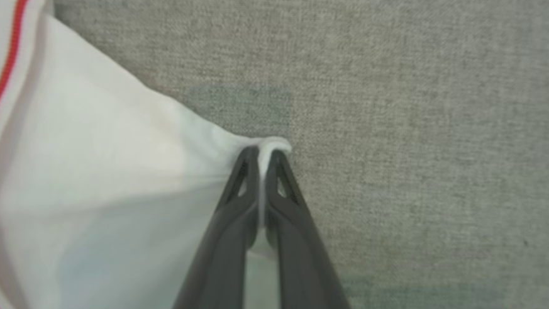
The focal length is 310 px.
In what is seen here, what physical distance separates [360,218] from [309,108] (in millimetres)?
39

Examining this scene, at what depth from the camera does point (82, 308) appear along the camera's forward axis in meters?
0.101

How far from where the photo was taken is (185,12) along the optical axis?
88mm

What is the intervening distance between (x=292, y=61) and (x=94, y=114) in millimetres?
64

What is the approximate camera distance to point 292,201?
0.273 feet

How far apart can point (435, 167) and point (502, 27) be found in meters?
0.052

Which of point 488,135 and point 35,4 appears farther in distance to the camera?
point 488,135

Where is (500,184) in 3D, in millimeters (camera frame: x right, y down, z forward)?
(75, 10, 109)

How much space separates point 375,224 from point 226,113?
0.196 ft

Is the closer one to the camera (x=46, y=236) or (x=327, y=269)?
(x=327, y=269)

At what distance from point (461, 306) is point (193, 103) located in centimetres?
11.3

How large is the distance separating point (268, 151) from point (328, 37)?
0.040m

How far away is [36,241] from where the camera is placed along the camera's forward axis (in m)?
0.096

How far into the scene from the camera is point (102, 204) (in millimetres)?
96

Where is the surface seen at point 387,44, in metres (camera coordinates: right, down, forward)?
(0.036, -0.035, 0.097)

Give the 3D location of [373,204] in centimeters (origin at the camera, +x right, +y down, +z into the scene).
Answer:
(3.2, 1.6, 10.4)

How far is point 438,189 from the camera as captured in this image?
0.346 ft

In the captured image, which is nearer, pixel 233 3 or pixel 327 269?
pixel 327 269

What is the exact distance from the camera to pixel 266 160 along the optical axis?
0.304 ft

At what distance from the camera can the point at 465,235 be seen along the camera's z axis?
109mm

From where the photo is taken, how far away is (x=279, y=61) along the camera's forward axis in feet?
0.305
